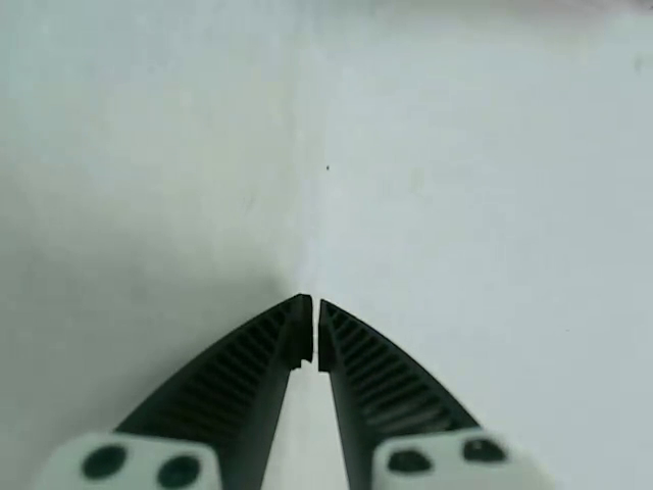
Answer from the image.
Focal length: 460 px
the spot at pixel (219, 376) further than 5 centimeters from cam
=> Yep.
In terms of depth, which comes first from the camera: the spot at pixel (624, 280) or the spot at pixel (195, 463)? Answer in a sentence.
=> That's the spot at pixel (195, 463).
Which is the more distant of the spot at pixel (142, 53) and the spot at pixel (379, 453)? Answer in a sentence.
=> I think the spot at pixel (142, 53).
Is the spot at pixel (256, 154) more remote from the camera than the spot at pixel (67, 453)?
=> Yep.
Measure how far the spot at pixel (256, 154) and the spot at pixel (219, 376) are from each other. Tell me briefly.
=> ~6.4 centimeters
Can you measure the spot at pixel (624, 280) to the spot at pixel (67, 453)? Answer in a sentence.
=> It comes to 19.7 centimeters.
